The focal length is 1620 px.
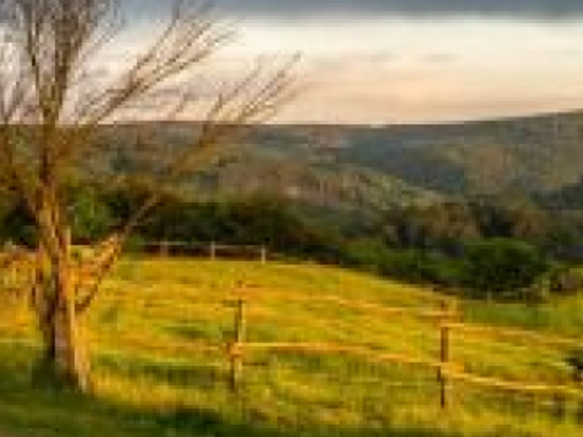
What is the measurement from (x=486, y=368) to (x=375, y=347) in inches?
132

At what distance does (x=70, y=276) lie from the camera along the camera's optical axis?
1062 inches

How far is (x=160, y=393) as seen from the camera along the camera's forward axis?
25.1 metres

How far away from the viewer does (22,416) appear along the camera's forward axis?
74.0 feet

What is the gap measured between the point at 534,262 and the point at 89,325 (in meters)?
40.5

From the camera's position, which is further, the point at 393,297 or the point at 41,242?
the point at 393,297

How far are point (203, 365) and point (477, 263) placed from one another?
4709 cm

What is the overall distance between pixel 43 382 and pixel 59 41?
5616mm

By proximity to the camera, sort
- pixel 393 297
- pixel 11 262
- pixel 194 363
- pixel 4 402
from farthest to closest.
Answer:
pixel 393 297, pixel 11 262, pixel 194 363, pixel 4 402

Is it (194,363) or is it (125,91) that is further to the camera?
(194,363)

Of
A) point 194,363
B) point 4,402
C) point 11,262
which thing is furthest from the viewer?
point 11,262

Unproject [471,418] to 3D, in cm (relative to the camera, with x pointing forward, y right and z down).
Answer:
(2545, 282, 313)

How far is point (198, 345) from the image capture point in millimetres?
32193

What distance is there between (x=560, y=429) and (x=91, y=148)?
874 centimetres

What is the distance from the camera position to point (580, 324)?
57.6 meters

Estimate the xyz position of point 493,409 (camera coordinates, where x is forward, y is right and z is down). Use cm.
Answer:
(3029, 375, 356)

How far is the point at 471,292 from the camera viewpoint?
74.1m

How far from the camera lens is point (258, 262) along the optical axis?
7061 cm

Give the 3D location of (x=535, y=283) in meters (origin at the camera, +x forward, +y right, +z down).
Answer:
(73.03, 10.92, 2.91)

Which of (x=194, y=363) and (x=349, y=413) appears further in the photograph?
(x=194, y=363)

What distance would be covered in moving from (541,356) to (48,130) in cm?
2523

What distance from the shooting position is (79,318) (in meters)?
26.9

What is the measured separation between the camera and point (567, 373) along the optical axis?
139 ft
